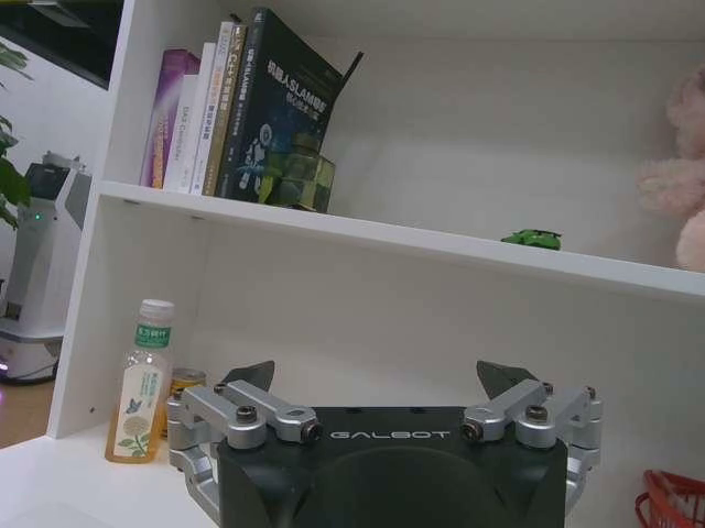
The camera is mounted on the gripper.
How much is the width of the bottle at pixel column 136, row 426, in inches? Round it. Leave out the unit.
2
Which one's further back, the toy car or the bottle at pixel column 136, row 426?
bottle
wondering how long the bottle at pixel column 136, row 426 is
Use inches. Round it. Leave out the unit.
8
